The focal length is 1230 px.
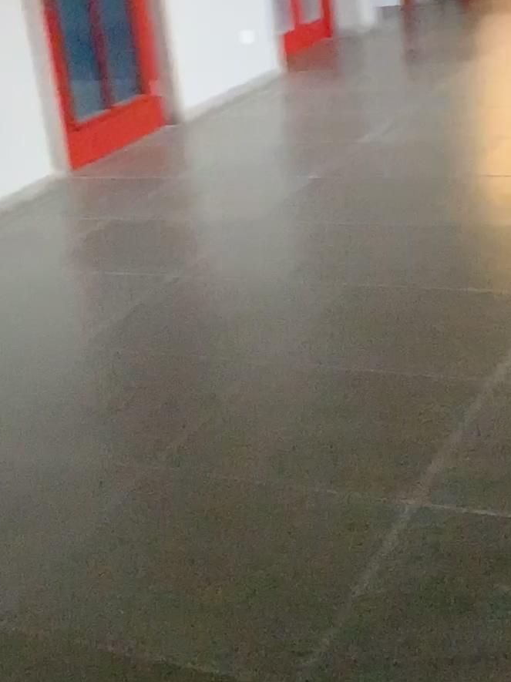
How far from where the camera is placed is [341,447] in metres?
3.11

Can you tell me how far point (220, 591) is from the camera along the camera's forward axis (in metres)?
2.58

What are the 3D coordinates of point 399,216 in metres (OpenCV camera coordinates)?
(0.57, -0.50, 4.86)

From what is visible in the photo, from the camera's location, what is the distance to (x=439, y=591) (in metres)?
2.49

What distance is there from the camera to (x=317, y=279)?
429cm

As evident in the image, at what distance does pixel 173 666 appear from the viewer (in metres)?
2.37

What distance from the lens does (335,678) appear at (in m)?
2.29

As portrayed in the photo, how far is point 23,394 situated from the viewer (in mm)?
3646

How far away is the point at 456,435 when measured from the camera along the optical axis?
10.2 feet

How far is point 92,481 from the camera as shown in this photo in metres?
3.09
